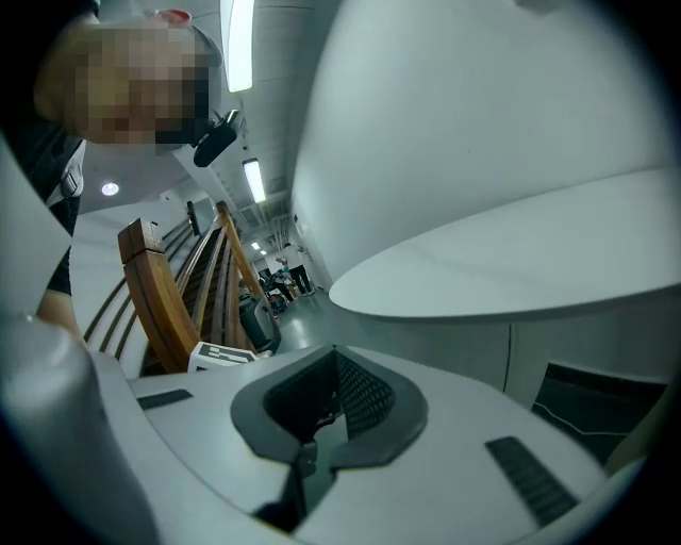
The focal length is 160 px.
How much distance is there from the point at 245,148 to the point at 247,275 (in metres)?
1.858

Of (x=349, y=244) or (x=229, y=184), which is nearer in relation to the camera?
(x=349, y=244)

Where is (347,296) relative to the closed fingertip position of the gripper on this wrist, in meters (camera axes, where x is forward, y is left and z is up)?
(0.136, -0.018, 0.011)

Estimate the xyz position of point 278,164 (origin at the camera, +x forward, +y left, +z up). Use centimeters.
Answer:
(235.2, 105.6, 177.6)

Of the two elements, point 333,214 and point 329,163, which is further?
point 333,214

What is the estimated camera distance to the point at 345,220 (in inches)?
58.56

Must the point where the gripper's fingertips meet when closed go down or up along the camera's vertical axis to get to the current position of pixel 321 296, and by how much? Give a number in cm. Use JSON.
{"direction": "down", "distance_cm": 56.6}

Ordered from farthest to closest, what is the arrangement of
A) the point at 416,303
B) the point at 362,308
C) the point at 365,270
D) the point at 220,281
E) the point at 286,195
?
the point at 286,195, the point at 220,281, the point at 365,270, the point at 362,308, the point at 416,303

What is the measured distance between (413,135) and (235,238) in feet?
8.630

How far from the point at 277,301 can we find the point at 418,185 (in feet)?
12.395

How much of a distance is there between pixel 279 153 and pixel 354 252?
6.636 ft

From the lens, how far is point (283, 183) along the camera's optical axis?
118.57 inches

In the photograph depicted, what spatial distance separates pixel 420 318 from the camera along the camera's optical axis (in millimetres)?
113

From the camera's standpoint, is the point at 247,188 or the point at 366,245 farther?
the point at 247,188

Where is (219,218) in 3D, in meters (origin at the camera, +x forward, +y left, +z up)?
(2.026, 1.811, 0.755)

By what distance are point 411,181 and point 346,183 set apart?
2.076 ft

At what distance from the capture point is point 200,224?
4393mm

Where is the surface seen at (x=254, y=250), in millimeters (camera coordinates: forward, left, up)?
(4455, 2554, 549)

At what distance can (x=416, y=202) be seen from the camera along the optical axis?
72.3 cm

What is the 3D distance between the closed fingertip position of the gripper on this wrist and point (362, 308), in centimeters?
7.7

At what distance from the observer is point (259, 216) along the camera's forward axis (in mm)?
3717

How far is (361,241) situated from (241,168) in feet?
7.363

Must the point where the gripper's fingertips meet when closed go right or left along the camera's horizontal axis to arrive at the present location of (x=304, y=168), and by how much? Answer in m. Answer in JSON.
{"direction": "left", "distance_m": 0.439}

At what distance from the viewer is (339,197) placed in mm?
1373

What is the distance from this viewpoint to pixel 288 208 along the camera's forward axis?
3.629 metres

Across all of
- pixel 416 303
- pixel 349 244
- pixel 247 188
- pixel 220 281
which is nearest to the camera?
pixel 416 303

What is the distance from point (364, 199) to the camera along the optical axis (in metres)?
1.089
